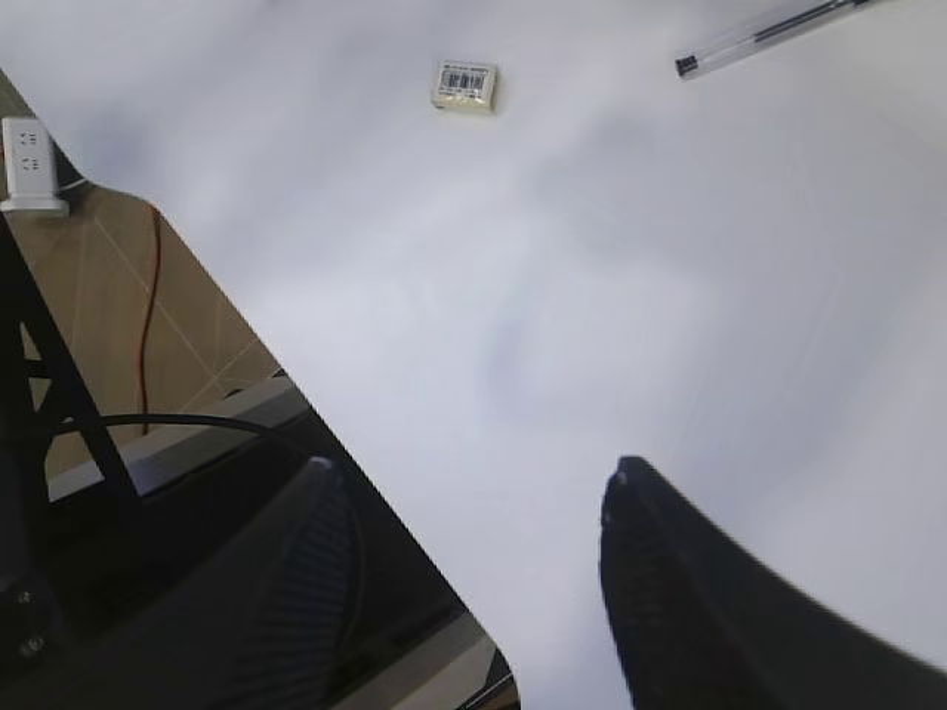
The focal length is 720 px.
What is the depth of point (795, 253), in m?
0.34
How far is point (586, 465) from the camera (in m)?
0.36
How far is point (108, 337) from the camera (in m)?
1.46
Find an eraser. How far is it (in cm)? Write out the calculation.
Pixel: (466, 83)
Opposite edges: (435, 84), (495, 89)
Span in the image = √((495 - 435)² + (89 - 84)²) = 60 px
Physical span ≈ 3.2 cm
Depth = focal length × physical span / span in the image = 720 × 3.2 / 60 = 38.4 cm
